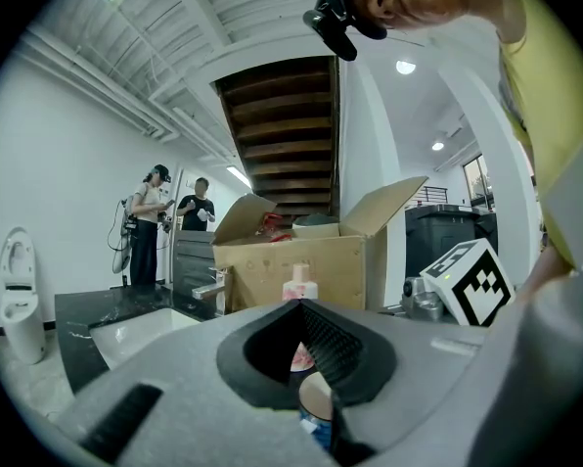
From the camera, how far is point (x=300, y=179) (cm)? ~209 centimeters
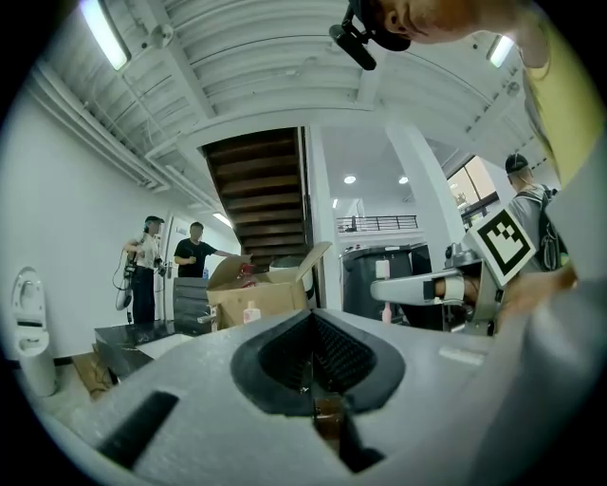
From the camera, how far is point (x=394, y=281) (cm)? ~15 centimeters
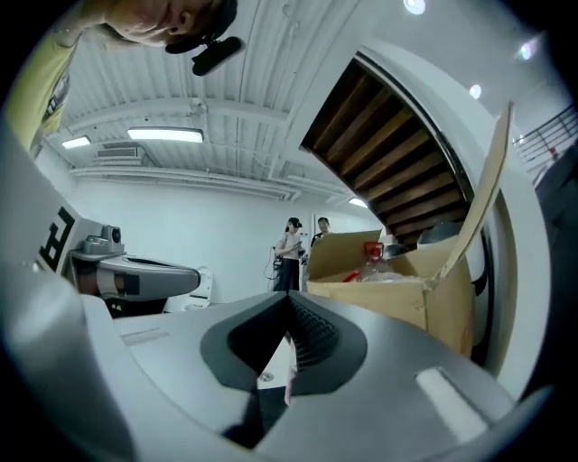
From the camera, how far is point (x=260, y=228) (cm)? ~266 centimeters
